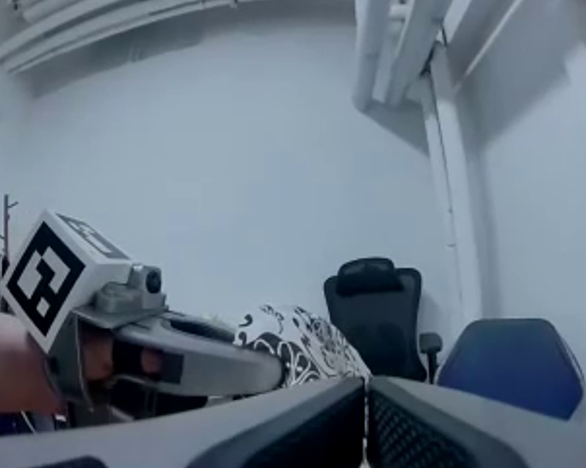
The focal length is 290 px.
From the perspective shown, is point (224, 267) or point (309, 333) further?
point (224, 267)

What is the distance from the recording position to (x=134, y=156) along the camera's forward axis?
191.5 cm

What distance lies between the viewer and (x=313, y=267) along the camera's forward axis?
5.481ft

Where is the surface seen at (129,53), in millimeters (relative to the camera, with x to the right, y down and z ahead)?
(-1315, -1356, 2008)

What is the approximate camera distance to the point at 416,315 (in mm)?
1325

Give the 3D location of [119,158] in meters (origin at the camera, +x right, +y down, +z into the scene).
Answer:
(-1.206, -0.509, 1.936)

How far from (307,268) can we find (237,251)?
0.424 m

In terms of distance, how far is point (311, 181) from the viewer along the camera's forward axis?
1710mm

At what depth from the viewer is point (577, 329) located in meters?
0.623

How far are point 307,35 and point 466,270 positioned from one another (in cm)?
179.4

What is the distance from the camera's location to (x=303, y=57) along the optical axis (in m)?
1.782

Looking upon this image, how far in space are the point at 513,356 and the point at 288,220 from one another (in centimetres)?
131.5

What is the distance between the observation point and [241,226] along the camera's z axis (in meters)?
1.756

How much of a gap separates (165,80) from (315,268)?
5.423 feet

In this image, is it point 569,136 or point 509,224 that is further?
point 509,224

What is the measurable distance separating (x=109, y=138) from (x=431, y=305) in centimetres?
241.5

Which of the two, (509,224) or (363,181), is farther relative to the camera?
(363,181)

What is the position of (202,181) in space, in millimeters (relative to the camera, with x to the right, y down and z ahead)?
(-559, -319, 1817)

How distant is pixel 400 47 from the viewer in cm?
115.1

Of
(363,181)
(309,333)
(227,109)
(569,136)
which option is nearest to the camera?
(309,333)

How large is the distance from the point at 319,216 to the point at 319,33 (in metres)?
1.262

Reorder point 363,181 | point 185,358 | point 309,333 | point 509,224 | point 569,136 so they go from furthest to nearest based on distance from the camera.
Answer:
point 363,181, point 509,224, point 569,136, point 309,333, point 185,358

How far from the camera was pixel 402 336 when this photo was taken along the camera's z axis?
1.322 metres
